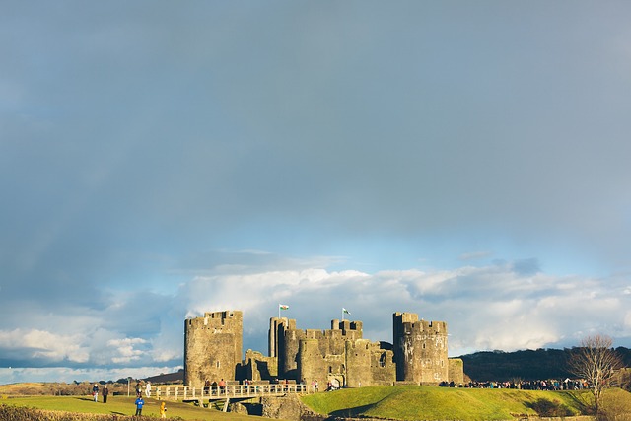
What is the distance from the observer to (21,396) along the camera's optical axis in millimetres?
76375

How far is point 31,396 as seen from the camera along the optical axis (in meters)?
73.4

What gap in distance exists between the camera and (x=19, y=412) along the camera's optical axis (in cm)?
5569

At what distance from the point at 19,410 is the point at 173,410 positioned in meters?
14.4

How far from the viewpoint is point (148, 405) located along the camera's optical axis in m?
66.9

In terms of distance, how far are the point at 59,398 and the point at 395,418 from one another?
32.2m

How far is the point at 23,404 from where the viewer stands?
60.0 m

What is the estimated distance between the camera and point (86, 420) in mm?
54906

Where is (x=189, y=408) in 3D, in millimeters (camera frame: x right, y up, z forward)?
(-10869, -17135, 70375)

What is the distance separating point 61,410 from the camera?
57.2 metres

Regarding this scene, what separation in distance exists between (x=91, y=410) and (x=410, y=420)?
1305 inches

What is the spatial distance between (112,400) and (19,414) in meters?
14.3

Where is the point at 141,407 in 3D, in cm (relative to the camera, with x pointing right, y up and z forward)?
(-1240, -1405, 5800)

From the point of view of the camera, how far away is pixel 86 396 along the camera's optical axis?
236 feet

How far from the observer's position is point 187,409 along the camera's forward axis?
69.2m

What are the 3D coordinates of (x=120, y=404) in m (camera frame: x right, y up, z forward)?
(-15.66, -15.62, 65.44)
